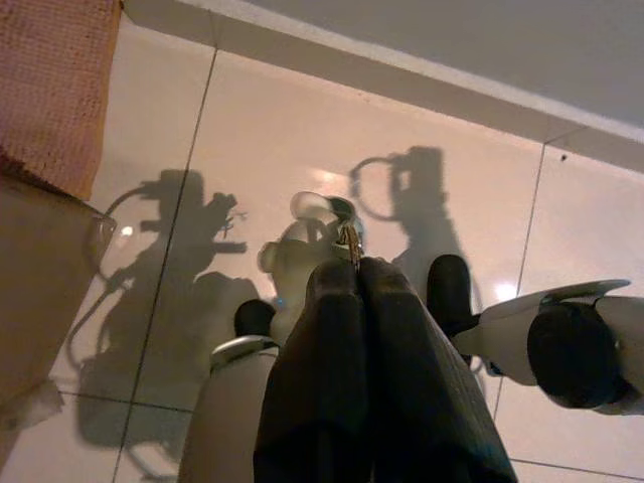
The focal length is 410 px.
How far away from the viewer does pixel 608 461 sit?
73.0 centimetres

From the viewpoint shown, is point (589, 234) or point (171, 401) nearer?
point (171, 401)

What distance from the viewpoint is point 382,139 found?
662 mm

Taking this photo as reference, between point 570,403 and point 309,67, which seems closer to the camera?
point 570,403

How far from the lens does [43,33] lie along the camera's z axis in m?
0.554

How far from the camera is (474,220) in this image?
0.690 metres

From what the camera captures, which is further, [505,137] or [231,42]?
[505,137]

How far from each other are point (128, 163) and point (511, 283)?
2.134 feet

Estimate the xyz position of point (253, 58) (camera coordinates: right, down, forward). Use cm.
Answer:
(-11.1, -28.5, 62.5)

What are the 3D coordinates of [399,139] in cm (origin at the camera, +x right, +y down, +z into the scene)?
(12.3, -17.0, 66.7)

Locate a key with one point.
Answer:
(349,238)

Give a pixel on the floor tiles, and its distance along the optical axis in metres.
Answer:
[273,131], 0.633 metres

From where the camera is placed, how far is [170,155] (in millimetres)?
611

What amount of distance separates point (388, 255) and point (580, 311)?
0.351 m

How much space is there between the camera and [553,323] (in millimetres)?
347

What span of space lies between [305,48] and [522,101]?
0.325 metres

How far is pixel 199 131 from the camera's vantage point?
616 millimetres

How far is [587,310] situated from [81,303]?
0.625 m

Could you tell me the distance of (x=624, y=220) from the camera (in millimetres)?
737
